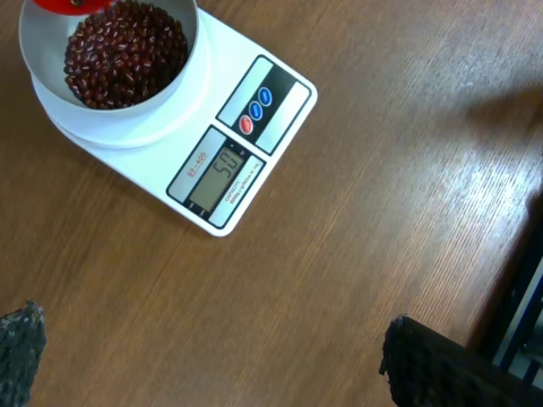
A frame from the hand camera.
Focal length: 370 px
**Question:** How far is the scale at (198, 150) displaced sideways from the gripper fingers in inches?
**Answer:** left 0.7 inches

**Question:** How far is the bowl at (46, 28) displaced sideways from the gripper fingers in inches?
**Answer:** left 5.1 inches

**Question:** How far is the grey LCD display at (225, 165) displaced sideways from the gripper fingers in inches?
**Answer:** right 0.2 inches

